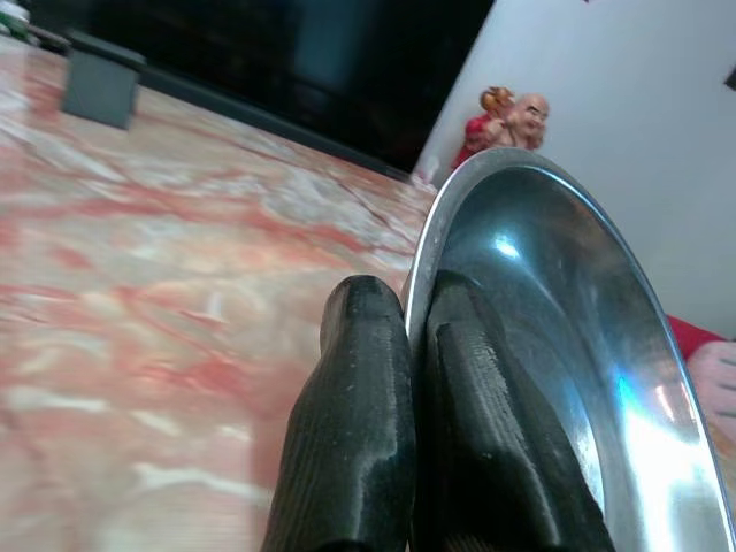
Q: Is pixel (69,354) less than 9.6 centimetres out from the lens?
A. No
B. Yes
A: A. No
